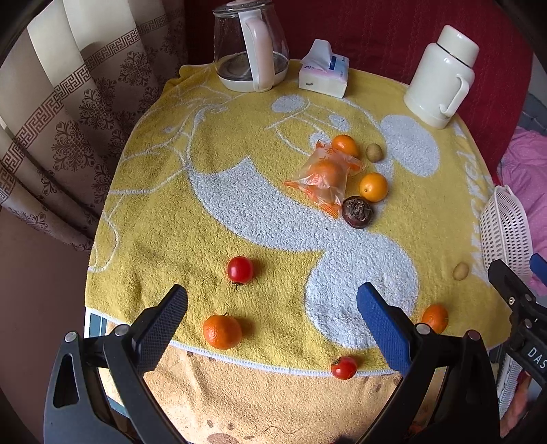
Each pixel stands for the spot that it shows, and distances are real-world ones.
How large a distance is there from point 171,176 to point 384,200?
1.021 ft

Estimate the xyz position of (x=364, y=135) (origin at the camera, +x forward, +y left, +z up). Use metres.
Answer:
(0.302, -0.154, 0.148)

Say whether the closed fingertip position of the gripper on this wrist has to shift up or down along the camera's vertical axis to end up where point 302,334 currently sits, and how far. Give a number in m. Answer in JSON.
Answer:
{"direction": "down", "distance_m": 0.085}

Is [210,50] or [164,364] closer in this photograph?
[164,364]

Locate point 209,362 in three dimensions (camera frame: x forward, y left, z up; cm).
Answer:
(19.7, 7.1, -15.8)

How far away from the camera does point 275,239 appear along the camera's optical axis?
24.9cm

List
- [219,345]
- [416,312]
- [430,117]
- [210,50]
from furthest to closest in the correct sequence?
1. [210,50]
2. [430,117]
3. [416,312]
4. [219,345]

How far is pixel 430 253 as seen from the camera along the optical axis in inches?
9.18

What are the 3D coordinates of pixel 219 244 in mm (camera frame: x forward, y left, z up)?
(249, 62, -23)

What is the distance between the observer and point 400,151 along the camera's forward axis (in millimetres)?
295

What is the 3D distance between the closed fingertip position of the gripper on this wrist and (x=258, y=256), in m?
0.113

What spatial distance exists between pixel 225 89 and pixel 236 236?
327 millimetres

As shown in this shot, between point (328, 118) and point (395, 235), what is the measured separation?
0.218 metres

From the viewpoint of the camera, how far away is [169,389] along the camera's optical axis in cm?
17.4

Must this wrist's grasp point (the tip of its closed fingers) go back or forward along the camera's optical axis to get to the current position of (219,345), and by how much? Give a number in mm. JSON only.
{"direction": "forward", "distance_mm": 45}

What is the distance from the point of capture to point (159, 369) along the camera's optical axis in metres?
0.185

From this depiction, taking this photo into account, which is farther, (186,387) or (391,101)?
(391,101)

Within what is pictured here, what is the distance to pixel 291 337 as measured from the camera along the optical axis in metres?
0.204

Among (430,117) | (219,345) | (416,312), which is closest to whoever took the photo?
(219,345)

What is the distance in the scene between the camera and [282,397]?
179 millimetres

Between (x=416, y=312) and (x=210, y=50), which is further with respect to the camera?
(x=210, y=50)

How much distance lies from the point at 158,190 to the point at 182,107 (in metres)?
0.199

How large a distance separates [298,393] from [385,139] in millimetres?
396

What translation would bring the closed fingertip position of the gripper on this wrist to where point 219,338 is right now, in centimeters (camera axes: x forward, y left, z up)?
(4.5, 4.9, -7.3)

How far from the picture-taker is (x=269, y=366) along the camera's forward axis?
192 millimetres

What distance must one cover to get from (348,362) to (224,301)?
0.151 m

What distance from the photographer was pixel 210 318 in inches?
7.47
